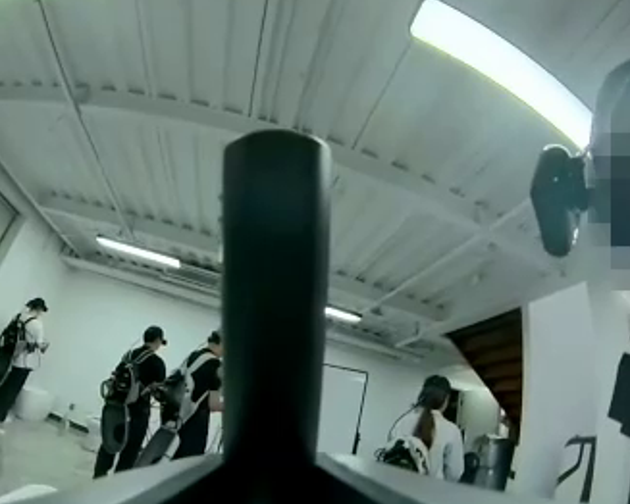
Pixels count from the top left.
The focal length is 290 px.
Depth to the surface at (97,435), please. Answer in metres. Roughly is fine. It's 2.39 metres away.
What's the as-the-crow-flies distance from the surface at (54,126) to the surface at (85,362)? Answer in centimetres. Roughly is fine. Around 320 centimetres.
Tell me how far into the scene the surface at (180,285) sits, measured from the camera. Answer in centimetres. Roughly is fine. Somewhere near 381 centimetres.
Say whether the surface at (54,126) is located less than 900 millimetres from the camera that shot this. nope
